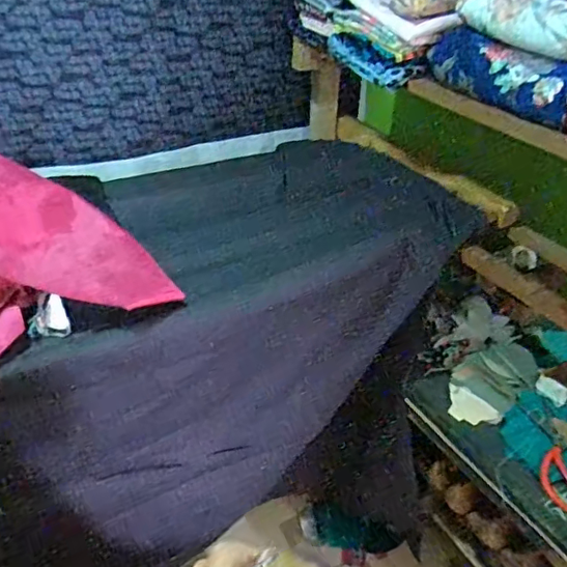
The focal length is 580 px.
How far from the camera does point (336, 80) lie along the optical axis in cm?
138.0

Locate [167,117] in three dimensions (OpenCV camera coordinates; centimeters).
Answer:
(-25.5, -36.5, 128.1)

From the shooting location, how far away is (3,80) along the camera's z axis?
1.106 m

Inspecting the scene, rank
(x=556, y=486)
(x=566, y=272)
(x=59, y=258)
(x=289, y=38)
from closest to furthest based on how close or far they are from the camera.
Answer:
(x=59, y=258)
(x=556, y=486)
(x=566, y=272)
(x=289, y=38)

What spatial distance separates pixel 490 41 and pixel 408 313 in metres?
0.501

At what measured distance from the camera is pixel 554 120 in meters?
0.806

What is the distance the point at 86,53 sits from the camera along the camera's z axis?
114.2cm

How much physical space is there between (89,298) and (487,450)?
656 millimetres

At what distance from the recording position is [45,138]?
119.4cm

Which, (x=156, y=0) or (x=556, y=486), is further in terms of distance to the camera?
(x=156, y=0)

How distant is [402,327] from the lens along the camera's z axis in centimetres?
113.6

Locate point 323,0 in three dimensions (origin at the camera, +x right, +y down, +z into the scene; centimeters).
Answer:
(7.9, -55.1, 113.1)

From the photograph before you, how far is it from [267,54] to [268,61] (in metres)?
0.017

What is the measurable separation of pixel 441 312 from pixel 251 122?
651mm

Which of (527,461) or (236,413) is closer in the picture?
(527,461)

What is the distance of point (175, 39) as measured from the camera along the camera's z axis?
121.7cm

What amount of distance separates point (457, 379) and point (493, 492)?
0.216m

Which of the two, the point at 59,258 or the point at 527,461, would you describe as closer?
the point at 59,258

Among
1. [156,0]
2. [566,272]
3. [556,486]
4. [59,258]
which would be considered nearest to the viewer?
[59,258]

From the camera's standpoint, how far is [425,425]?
3.318ft

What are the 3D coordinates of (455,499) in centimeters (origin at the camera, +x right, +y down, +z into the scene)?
(32.7, 41.0, 109.5)

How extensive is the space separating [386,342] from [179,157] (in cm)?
63.3

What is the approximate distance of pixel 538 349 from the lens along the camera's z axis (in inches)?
46.48
